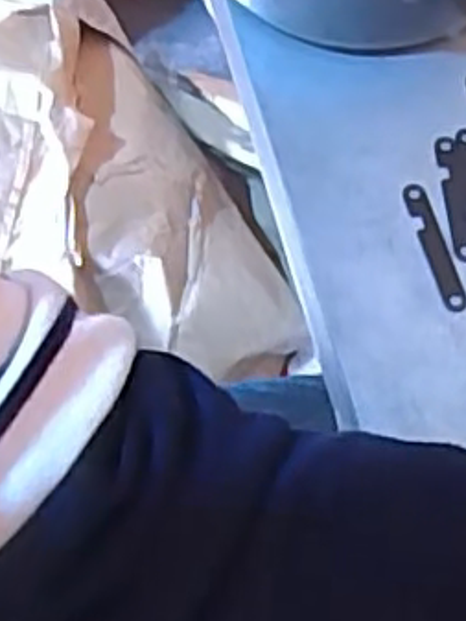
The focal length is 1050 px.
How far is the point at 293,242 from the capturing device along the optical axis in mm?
391

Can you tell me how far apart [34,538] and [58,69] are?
83.8cm

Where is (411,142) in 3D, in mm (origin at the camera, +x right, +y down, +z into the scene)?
(69, -65, 403)

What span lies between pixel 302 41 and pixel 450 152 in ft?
0.243

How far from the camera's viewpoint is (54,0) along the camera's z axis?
110.8 centimetres

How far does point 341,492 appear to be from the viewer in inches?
11.71

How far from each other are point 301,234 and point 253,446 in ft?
0.374

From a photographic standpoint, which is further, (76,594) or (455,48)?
(455,48)

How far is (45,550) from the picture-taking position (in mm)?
268

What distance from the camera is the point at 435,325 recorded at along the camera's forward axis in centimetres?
37.2

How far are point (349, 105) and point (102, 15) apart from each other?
2.582 feet

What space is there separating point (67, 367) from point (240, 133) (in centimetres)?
86.2

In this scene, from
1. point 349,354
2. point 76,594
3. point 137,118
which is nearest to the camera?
point 76,594

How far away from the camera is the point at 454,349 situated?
1.211ft

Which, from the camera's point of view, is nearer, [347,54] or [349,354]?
[349,354]

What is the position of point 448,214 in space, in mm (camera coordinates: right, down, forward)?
(80, -36, 391)

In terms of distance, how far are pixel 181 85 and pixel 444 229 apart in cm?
79.0

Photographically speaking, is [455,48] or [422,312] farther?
[455,48]

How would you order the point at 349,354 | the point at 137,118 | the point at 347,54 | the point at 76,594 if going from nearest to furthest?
the point at 76,594, the point at 349,354, the point at 347,54, the point at 137,118

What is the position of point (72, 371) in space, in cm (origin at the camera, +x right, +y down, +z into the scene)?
(-4.0, 1.5, 26.6)

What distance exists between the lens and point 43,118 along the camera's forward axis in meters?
1.026

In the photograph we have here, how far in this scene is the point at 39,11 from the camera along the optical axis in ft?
3.666

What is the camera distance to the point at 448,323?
1.223 ft
